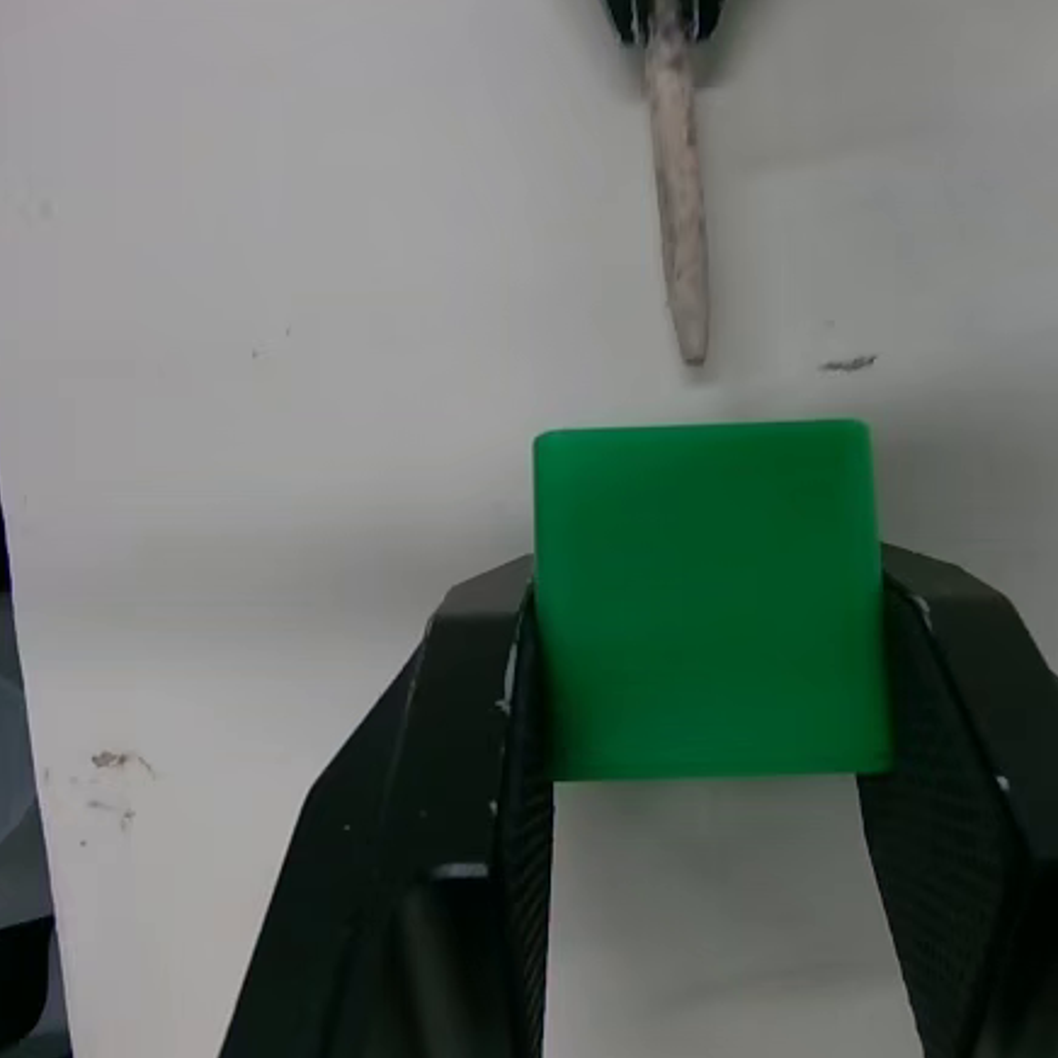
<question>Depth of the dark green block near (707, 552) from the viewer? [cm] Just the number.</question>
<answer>7.8</answer>
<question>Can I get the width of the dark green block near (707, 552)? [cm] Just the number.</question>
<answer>2.8</answer>
